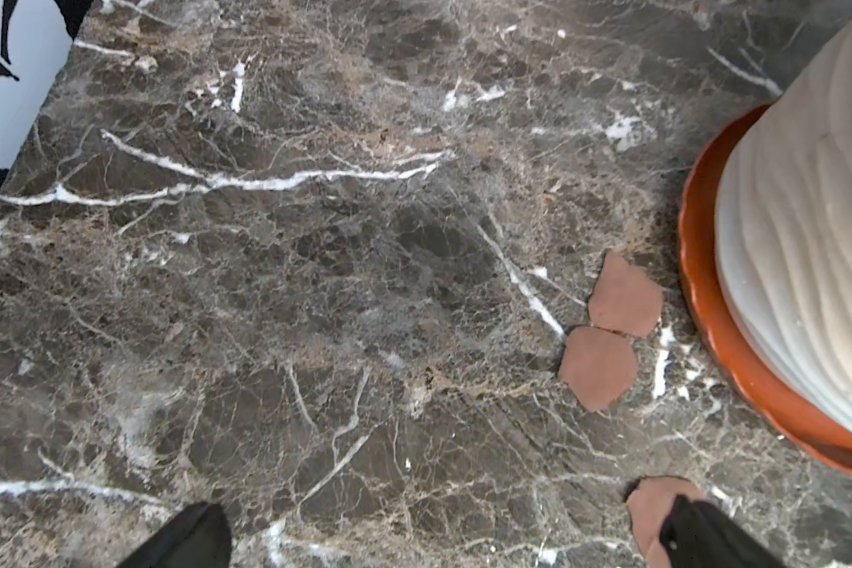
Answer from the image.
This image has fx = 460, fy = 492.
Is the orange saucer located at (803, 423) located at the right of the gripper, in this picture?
Yes.

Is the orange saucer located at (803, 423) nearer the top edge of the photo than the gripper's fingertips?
Yes.

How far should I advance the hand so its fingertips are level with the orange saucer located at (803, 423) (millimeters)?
108 mm.

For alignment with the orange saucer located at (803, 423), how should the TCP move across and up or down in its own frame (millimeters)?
Right by 177 mm, down by 83 mm.

